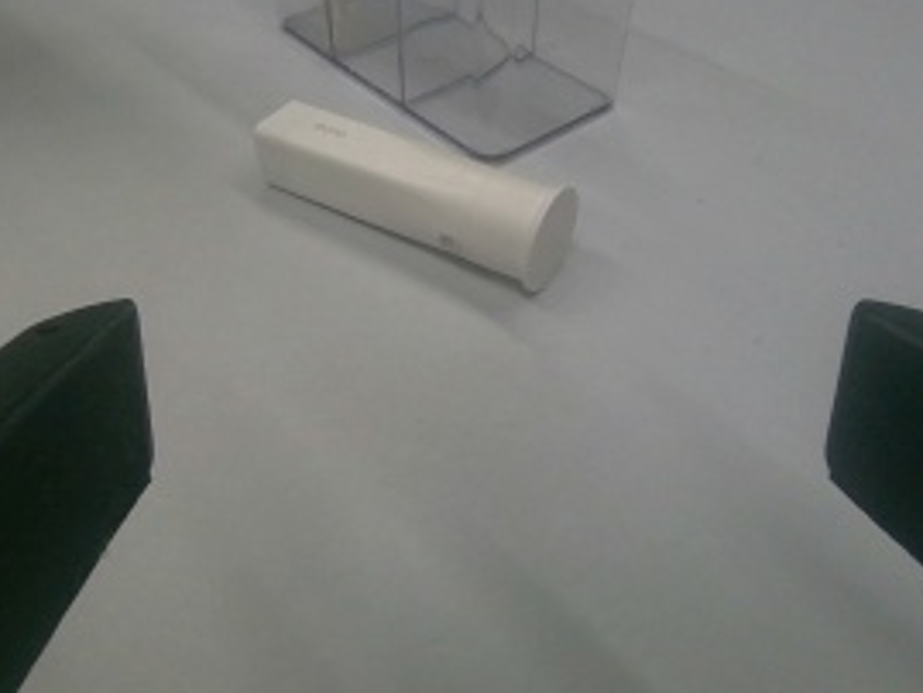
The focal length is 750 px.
1. real length of the short white tube seen at (440, 200)? Use cm.
8.9
2. Before I do anything, I need to know how wide the short white tube seen at (440, 200) is. Use cm.
2.2
